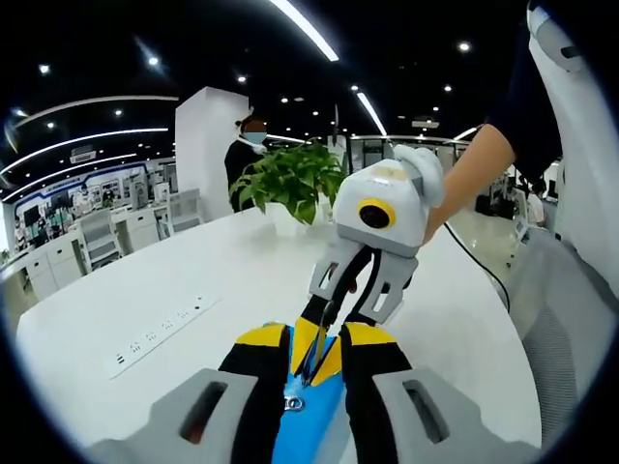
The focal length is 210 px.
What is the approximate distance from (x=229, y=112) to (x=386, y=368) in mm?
3759

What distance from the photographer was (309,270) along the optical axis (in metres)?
0.478

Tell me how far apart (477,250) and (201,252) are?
125.95 inches

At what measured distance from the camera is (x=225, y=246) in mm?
661

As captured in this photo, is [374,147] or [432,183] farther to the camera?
[374,147]

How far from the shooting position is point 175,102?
106.37 inches

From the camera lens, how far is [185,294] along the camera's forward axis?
0.373 m

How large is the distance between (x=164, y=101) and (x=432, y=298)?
14.997ft

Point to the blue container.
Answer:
(313,429)

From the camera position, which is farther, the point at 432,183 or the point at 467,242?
the point at 467,242

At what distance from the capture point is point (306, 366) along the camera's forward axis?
0.129 metres

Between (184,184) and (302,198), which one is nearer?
(302,198)

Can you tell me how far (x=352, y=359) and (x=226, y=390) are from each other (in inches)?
2.03

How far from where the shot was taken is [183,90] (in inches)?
94.78

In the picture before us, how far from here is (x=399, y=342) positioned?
245 mm

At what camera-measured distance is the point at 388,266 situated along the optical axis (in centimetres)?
16.0

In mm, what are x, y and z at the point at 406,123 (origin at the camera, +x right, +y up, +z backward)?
(2569, 3018, -4647)

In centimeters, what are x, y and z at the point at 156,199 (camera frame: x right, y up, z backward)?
(-253.2, 52.6, -253.6)
